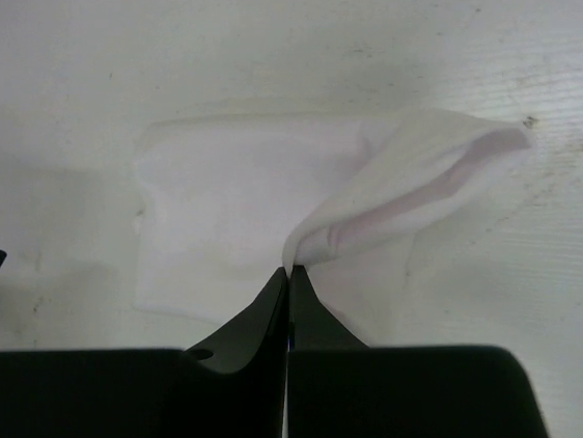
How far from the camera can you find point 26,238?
422 millimetres

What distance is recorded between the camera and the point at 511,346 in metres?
0.245

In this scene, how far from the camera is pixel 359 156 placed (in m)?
0.274

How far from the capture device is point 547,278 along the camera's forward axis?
9.27 inches

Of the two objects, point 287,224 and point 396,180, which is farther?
point 287,224

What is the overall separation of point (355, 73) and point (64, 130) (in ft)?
0.924

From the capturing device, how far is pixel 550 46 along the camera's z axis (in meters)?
0.228

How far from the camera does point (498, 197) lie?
24.4 cm

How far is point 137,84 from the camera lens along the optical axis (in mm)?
350

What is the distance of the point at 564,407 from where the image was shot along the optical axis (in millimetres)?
235

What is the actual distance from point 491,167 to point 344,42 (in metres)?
0.140

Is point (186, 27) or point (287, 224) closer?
point (287, 224)

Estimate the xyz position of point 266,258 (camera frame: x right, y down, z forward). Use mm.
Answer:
(-19, 30, 309)

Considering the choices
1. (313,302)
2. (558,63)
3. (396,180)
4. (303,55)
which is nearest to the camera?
(313,302)

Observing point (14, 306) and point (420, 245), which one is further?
point (14, 306)

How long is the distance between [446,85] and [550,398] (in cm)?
20.1

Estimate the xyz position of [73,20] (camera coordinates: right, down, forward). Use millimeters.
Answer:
(-200, -182, 377)

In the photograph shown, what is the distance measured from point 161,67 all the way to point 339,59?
154mm

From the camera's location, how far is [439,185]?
191 millimetres

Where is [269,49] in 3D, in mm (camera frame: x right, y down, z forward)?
(-16, -124, 299)

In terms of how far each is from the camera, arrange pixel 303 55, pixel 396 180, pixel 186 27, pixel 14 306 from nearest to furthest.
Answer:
pixel 396 180, pixel 303 55, pixel 186 27, pixel 14 306

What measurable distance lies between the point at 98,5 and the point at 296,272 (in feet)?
1.153

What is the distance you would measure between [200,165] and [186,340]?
0.483ft
